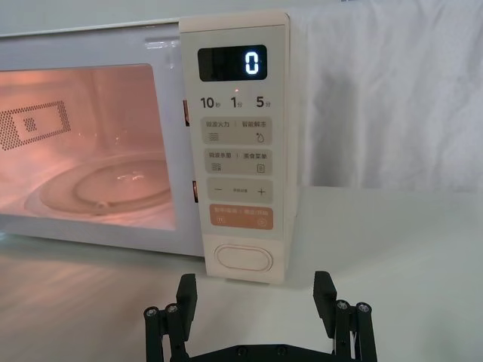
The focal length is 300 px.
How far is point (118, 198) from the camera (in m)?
0.408
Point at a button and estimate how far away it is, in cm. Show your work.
Position in the image: (234, 256)
Opposite edges: (215, 254), (272, 261)
Span in pixels = sqrt((272 - 215)**2 + (261 - 254)**2) = 57 px
Real span ~ 5.7 cm
Distance = focal length * real span / span in pixels = 300 * 5.7 / 57 = 30.0 cm
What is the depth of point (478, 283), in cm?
30.2
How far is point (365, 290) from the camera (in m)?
0.301
